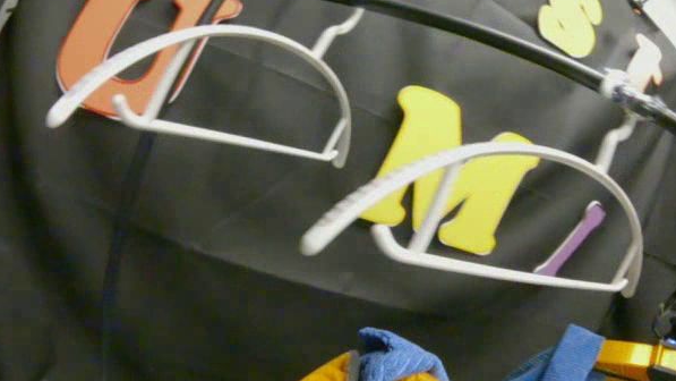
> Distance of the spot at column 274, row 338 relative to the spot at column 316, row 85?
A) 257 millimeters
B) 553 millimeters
B
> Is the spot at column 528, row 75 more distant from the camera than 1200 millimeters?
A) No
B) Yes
A
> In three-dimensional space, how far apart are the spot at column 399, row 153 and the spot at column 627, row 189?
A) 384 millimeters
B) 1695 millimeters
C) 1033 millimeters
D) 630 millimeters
D
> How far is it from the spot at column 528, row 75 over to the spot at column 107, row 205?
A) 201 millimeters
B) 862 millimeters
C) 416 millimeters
B
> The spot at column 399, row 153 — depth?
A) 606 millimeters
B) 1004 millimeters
A
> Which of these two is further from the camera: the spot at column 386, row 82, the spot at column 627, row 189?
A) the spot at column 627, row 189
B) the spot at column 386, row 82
A
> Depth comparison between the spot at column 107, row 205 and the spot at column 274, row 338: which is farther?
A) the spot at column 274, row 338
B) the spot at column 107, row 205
A
